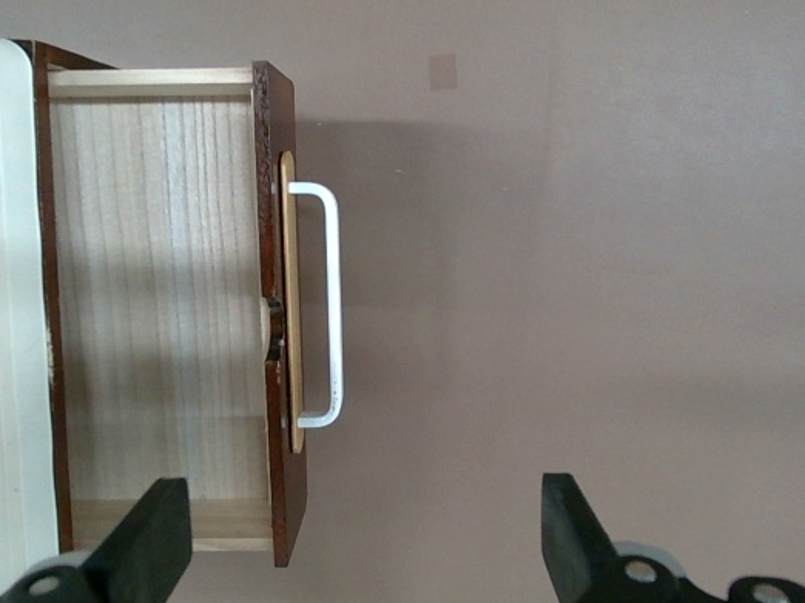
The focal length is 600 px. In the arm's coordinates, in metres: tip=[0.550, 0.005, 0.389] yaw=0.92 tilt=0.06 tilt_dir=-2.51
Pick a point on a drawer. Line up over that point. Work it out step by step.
Drawer: at (165, 202)
Where the gripper would land: (414, 258)
Gap right in the picture ≈ -0.164 m
Gap up in the picture ≈ 0.059 m
Picture right, in the arm's axes = (cos(yaw), sin(yaw)) = (cos(0.92), sin(0.92)) = (0.606, 0.796)
Picture up, in the arm's axes = (-sin(yaw), cos(yaw)) = (-0.796, 0.606)
Move = gap right · picture right + gap up · picture up = -0.164 · (0.606, 0.796) + 0.059 · (-0.796, 0.606) = (-0.146, -0.095) m
New position = tip + move = (0.550, 0.005) + (-0.146, -0.095) = (0.404, -0.090) m
Distance to move = √((-0.146)² + (-0.095)²) = 0.174 m
Lined up before moving (within 0.02 m)? 0.174 ≥ 0.02, so no
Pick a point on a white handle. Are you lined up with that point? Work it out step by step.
White handle: at (296, 187)
Where the gripper would land: (414, 258)
Gap right in the picture ≈ -0.071 m
Gap up in the picture ≈ 0.068 m
Picture right, in the arm's axes = (cos(yaw), sin(yaw)) = (cos(0.92), sin(0.92)) = (0.606, 0.796)
Picture up, in the arm's axes = (-sin(yaw), cos(yaw)) = (-0.796, 0.606)
Move = gap right · picture right + gap up · picture up = -0.071 · (0.606, 0.796) + 0.068 · (-0.796, 0.606) = (-0.097, -0.015) m
New position = tip + move = (0.550, 0.005) + (-0.097, -0.015) = (0.453, -0.010) m
Distance to move = √((-0.097)² + (-0.015)²) = 0.098 m
Lined up (within 0.02 m)? 0.098 ≥ 0.02, so no
